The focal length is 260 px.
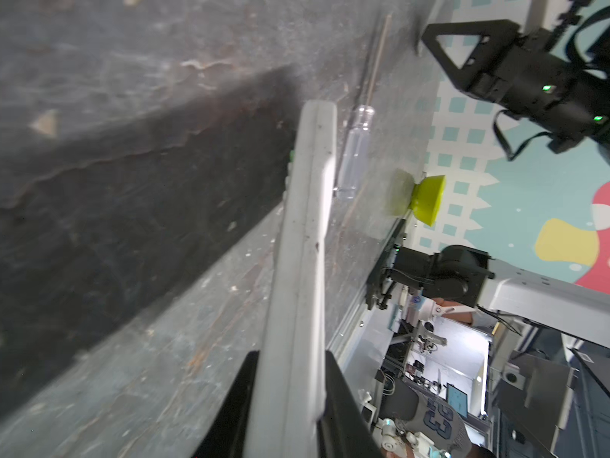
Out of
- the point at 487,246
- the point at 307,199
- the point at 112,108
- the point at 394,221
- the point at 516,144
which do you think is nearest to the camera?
the point at 112,108

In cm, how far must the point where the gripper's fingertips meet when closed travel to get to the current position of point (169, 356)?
5.7

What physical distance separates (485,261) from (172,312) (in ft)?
1.499

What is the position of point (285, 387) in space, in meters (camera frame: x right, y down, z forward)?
(-0.005, 0.037, 0.066)

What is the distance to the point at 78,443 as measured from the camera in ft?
0.288

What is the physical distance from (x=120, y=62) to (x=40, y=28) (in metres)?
0.017

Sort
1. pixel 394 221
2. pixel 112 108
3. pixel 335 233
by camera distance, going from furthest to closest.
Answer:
1. pixel 394 221
2. pixel 335 233
3. pixel 112 108

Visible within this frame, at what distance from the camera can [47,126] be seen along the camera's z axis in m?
0.060

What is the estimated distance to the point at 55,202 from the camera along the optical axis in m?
0.065

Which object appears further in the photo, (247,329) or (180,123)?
(247,329)

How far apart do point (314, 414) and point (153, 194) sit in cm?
8.2

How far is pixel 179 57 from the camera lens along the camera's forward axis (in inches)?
3.30

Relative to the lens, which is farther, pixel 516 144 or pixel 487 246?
pixel 487 246

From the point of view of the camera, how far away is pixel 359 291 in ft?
1.287

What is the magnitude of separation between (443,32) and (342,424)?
0.378 metres

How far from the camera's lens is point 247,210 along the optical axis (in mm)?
133

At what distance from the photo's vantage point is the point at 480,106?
571 mm

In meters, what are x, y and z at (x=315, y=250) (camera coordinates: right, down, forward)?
(0.003, 0.007, 0.087)

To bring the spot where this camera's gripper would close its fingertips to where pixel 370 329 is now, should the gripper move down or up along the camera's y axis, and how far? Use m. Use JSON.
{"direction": "down", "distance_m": 0.137}

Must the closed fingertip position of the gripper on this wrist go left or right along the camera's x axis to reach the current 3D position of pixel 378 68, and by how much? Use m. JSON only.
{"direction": "right", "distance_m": 0.075}

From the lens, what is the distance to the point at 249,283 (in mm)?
150

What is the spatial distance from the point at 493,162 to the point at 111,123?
2.395 feet

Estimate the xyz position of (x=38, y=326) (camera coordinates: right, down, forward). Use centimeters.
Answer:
(-7.7, 2.6, 6.9)

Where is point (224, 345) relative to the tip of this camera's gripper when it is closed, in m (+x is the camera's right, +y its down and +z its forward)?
(-0.039, 0.014, 0.050)

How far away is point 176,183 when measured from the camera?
9.5 centimetres

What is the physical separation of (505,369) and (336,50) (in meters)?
0.980

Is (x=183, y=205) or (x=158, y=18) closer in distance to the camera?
(x=158, y=18)
